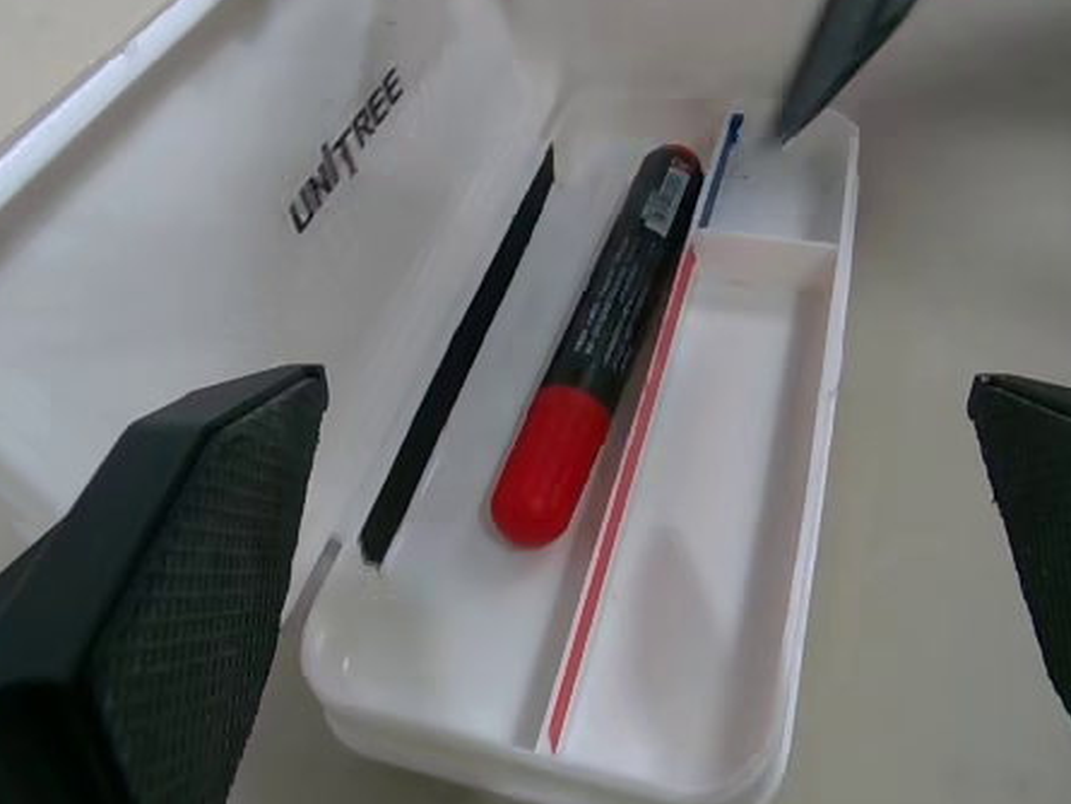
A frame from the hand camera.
### If this shot were displayed unmirrored, unlike a selfie preview, is the red marker located at x=549, y=463 on the left or right of the lid located at x=287, y=179?
Right.

### In this frame rotated by 180 degrees, is the red marker located at x=549, y=463 to the left or right of the logo located at x=340, y=162?
Left.

### Treating the image as a 2D array with row 0 at the bottom, is the logo located at x=340, y=162 in a higher-numbered row than the red marker located at x=549, y=463?
Yes.

### If the wrist turned the camera toward the lid located at x=287, y=179, would it be turning left or right?
Left.

